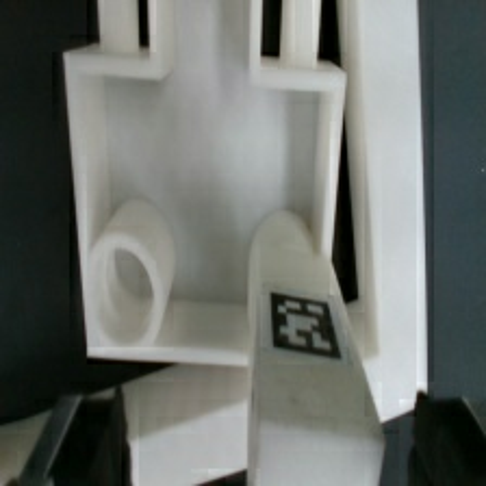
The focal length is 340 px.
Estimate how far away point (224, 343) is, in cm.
15.6
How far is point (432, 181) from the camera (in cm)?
16.2
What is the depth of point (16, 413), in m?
0.188
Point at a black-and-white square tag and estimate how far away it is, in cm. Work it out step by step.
Pixel: (300, 324)
Opposite edges: (272, 319), (334, 331)
Apparent size = √((334 - 272)² + (331 - 319)²) = 63 px
Actual size ≈ 1.9 cm
Distance = focal length · actual size / apparent size = 340 · 1.9 / 63 = 10.3 cm
